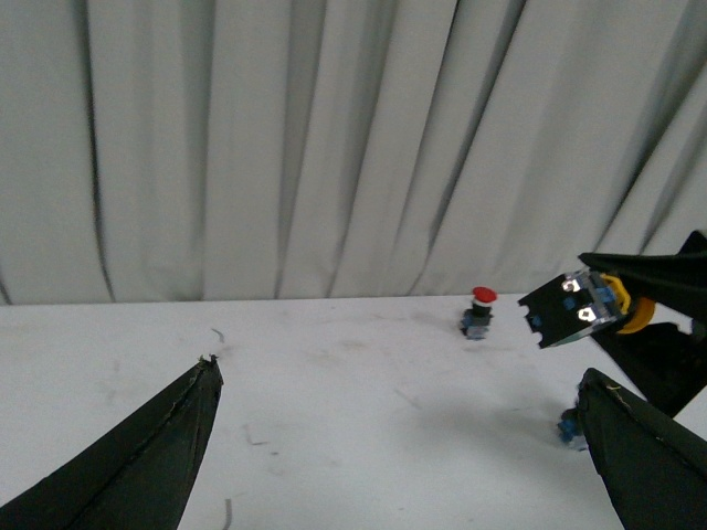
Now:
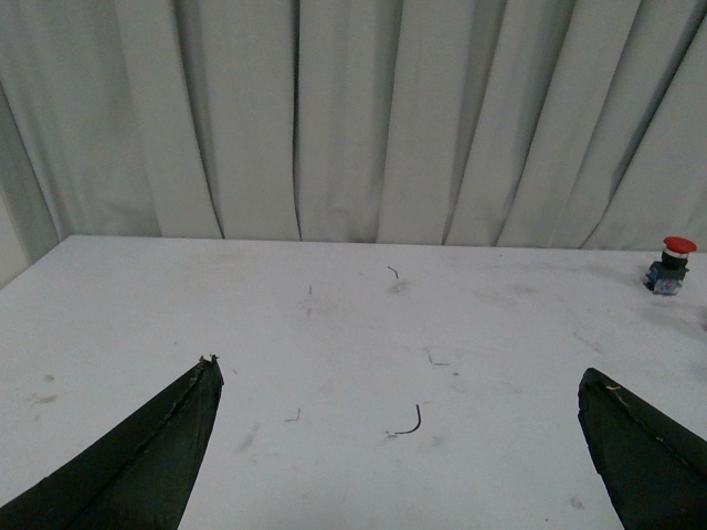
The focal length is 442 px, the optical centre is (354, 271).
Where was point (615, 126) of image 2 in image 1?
[427, 187]
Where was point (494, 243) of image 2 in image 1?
[327, 295]
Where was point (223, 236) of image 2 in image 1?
[9, 302]
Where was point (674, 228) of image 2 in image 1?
[483, 274]
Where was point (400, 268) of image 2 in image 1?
[226, 330]
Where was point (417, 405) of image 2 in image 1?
[228, 500]
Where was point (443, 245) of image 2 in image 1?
[275, 300]
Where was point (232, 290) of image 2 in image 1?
[11, 375]
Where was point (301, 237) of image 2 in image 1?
[112, 299]
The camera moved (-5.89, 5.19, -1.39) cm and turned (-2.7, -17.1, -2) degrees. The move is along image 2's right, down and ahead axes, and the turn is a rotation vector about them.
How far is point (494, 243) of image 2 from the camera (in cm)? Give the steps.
In image 1: (327, 295)
Lens distortion: small
With the camera's turn undone = (327, 295) rotated by (2.7, 17.1, 2) degrees = (460, 276)
Parallax in x = 460 − 494 = -34 px
Pixels from centre = 460 − 354 = 106 px
Depth = (focal length × move right − pixels from centre × move ahead) / parallax = (442 × (-5.89) − 106 × (-1.39)) / (-34) = (-2603.38 − (-147.34)) / (-34) = -2456.04 / (-34) = 72.2 cm
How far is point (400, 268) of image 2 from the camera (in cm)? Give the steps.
In image 1: (226, 330)
Lens distortion: small
With the camera's turn undone = (226, 330) rotated by (2.7, 17.1, 2) degrees = (360, 305)
Parallax in x = 360 − 400 = -40 px
Pixels from centre = 360 − 354 = 6 px
Depth = (focal length × move right − pixels from centre × move ahead) / parallax = (442 × (-5.89) − 6 × (-1.39)) / (-40) = (-2603.38 − (-8.34)) / (-40) = -2595.04 / (-40) = 64.9 cm
